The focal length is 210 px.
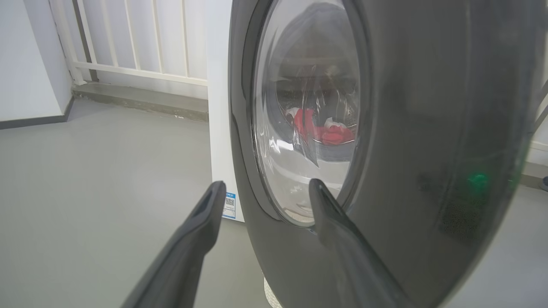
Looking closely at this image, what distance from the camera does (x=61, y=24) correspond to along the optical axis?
1.010m

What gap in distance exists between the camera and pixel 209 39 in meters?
0.402

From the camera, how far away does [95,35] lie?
3.542ft

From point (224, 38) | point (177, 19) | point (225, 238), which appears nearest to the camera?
point (224, 38)

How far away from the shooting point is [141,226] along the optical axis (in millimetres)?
575

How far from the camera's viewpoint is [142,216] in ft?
1.975

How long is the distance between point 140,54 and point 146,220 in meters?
0.981

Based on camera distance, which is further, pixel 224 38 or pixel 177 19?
pixel 177 19

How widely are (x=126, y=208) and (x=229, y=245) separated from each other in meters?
0.331

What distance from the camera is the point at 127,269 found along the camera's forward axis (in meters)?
0.477

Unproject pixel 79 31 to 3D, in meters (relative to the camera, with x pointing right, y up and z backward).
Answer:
(-1.051, 0.719, -1.067)

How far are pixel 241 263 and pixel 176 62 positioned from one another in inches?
42.28

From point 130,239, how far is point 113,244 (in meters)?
0.039

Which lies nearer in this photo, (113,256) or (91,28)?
(113,256)

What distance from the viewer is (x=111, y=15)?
1018 mm

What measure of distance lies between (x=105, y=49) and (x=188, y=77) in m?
0.490

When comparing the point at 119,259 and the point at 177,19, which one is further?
the point at 177,19

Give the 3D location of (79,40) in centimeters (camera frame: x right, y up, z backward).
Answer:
(-106.6, 68.1, -108.8)

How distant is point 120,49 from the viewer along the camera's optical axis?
1105 mm

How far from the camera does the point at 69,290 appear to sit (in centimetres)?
41.5

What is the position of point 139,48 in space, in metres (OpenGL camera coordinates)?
(-0.717, 0.619, -1.088)

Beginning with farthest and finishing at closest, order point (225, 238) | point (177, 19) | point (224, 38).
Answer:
point (177, 19) > point (225, 238) > point (224, 38)

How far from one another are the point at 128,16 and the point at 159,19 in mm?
167
